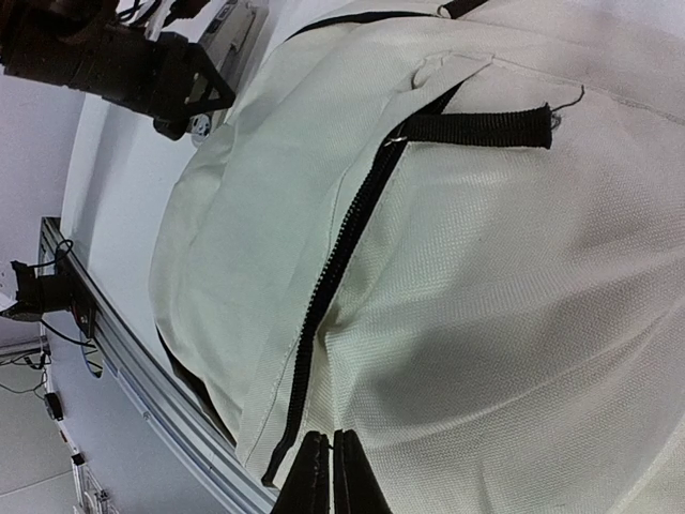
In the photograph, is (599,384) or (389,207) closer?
(599,384)

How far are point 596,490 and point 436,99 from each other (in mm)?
139

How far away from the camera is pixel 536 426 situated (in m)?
0.076

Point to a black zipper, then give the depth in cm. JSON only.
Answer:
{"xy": [333, 278], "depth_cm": 11.3}

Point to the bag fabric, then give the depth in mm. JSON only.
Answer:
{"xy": [514, 301], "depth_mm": 84}

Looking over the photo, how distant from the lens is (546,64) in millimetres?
127

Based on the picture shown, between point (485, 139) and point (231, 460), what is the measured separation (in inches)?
14.99

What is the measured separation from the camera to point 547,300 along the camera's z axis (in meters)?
0.080

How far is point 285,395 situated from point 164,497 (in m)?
0.467

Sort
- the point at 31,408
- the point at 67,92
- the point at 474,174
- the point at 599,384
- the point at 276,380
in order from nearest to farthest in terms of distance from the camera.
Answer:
the point at 599,384, the point at 474,174, the point at 276,380, the point at 67,92, the point at 31,408

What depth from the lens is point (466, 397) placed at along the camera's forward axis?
87 mm

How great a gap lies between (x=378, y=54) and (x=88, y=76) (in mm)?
200

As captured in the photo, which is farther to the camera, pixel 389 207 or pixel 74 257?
pixel 74 257

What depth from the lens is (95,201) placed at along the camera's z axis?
48.4cm

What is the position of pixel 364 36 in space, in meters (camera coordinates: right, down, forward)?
(0.016, -0.118, 0.173)

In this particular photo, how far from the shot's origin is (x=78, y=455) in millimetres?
644

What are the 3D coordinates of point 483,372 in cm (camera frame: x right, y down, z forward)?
(3.8, 2.9, 8.6)

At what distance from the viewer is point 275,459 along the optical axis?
15.6cm

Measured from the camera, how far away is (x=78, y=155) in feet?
1.736
